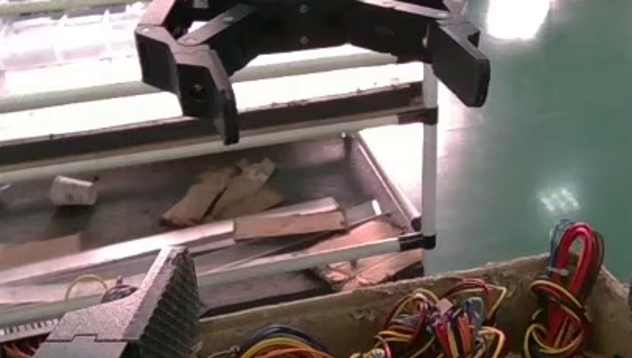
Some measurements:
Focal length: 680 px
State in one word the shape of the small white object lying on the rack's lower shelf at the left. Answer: Cylindrical
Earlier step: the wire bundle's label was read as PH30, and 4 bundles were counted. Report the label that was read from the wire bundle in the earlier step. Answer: PH30
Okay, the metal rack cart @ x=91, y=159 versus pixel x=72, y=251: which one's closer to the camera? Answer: the metal rack cart @ x=91, y=159
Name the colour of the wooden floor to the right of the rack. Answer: Green, and it's smooth and shiny, not wooden.
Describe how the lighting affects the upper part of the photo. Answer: Bright light overexposes parts of the rack's upper shelves and leaves glare on the floor.
